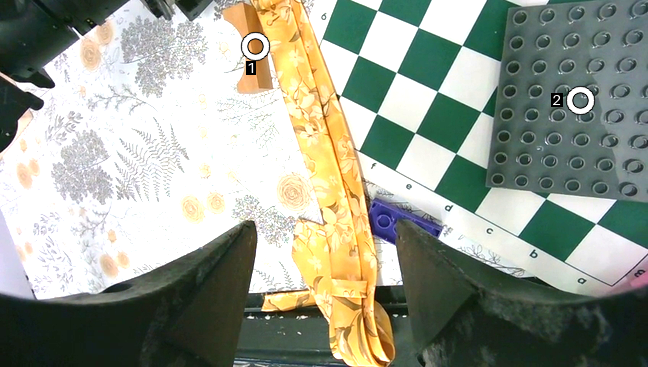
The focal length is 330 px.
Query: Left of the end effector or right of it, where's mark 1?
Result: Left.
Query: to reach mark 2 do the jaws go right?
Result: Yes.
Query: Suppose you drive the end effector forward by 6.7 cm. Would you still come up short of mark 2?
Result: Yes.
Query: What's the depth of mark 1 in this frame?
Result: 30.2 cm.
